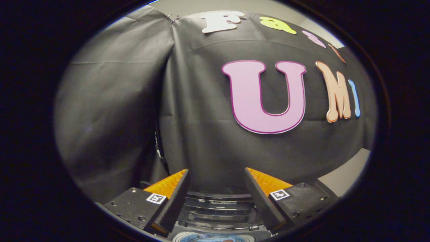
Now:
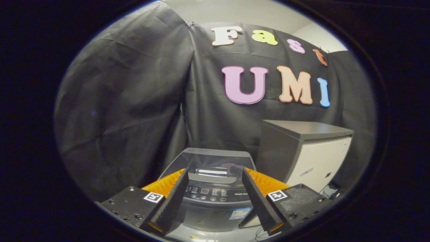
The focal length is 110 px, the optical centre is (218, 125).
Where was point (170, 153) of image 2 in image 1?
hidden
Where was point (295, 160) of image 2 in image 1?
out of view
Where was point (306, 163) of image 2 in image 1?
out of view
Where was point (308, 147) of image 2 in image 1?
out of view
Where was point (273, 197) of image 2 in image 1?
on the gripper
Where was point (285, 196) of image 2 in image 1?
on the gripper
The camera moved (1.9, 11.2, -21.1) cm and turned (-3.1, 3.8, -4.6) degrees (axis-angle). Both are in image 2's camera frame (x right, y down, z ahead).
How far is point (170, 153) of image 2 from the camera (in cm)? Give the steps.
In image 1: hidden, so can't triangulate
Estimated depth: about 57.2 cm
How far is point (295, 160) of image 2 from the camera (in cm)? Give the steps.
In image 1: out of view, so can't triangulate
Estimated depth: about 19.9 cm
